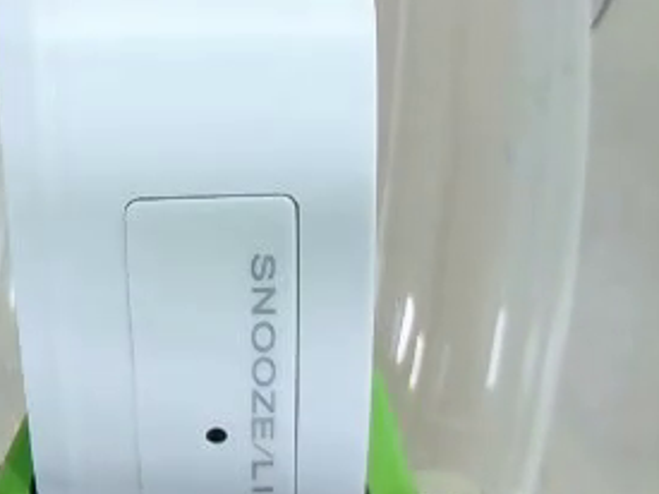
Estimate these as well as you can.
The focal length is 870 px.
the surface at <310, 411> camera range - 10.9 centimeters
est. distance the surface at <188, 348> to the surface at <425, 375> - 31.9 centimeters
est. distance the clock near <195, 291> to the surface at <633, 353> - 145.1 centimeters
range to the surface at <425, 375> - 41.3 centimeters
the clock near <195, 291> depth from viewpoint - 10.2 centimeters
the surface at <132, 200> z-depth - 9.8 centimeters
